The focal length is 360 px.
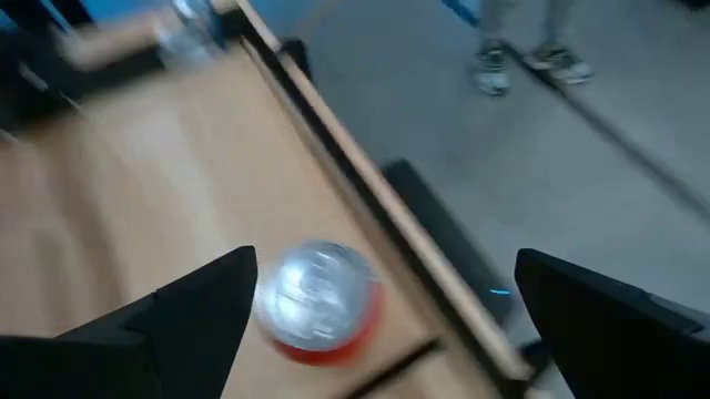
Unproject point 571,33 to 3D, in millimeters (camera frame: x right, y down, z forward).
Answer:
(1101, -872, 1877)

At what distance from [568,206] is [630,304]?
1.553m

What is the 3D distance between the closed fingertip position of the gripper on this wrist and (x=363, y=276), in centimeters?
7.4

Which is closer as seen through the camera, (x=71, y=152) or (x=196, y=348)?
(x=196, y=348)

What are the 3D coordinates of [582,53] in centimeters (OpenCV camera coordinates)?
(111.5, -73.8, 180.5)

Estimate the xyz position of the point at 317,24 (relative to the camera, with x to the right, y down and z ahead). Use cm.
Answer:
(-25.0, -97.7, 200.6)

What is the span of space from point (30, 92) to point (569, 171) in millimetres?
1673

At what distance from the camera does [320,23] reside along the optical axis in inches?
79.15

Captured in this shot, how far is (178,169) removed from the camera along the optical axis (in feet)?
1.193

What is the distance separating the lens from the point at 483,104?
168.0 centimetres

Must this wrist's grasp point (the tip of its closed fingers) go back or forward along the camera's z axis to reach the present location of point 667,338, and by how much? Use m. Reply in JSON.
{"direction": "back", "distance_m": 0.048}

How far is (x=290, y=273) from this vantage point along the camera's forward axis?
0.183 m

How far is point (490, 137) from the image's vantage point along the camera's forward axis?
1.590 m

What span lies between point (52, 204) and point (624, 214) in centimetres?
171.8

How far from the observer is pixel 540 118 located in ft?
5.337

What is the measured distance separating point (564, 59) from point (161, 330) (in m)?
2.006

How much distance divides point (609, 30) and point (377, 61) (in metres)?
1.238

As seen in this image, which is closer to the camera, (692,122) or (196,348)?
(196,348)

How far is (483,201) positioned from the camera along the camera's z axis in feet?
4.752

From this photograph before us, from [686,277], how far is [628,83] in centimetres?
94.4

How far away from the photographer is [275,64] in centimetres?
60.8

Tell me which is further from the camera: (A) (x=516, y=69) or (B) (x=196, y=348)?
(A) (x=516, y=69)

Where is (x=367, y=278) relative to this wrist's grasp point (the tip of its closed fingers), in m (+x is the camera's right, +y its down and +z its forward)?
(-0.008, 0.021, 0.070)

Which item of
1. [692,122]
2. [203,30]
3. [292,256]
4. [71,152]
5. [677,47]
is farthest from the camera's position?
[677,47]

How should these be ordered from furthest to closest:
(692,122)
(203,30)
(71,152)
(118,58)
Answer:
1. (692,122)
2. (118,58)
3. (71,152)
4. (203,30)

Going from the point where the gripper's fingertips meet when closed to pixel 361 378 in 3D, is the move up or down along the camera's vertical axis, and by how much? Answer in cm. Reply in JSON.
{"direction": "down", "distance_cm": 11.5}

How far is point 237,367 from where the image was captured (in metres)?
0.275
